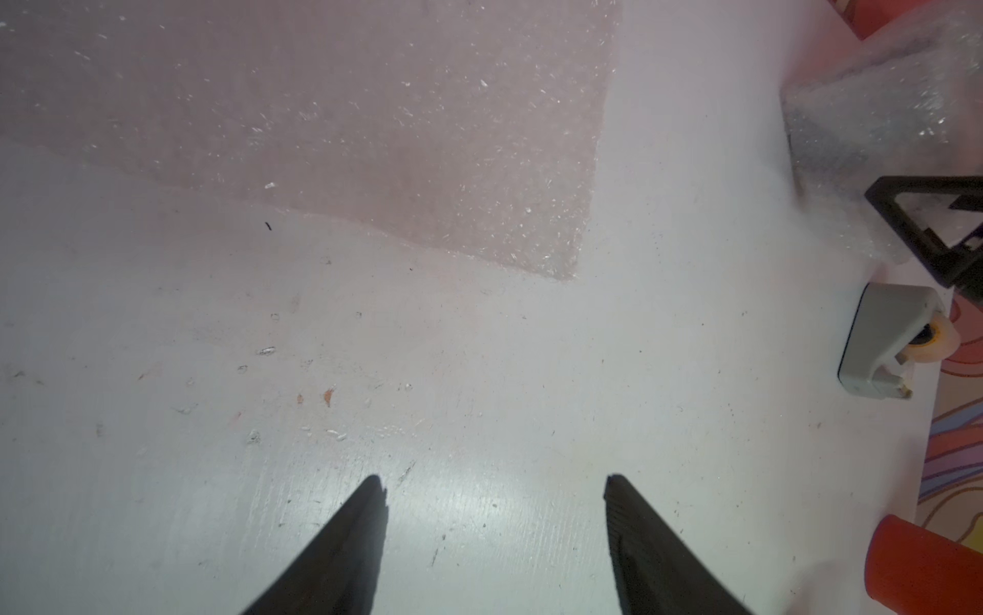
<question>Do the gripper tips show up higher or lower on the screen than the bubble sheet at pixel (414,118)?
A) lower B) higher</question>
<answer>A</answer>
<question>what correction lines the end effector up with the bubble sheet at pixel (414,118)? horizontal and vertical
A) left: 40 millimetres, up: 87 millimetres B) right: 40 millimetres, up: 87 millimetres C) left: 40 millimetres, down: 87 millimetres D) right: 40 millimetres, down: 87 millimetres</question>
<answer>A</answer>
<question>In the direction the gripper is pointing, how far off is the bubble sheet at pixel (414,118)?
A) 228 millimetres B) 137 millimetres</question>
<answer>B</answer>
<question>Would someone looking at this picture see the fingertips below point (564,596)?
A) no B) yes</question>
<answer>A</answer>
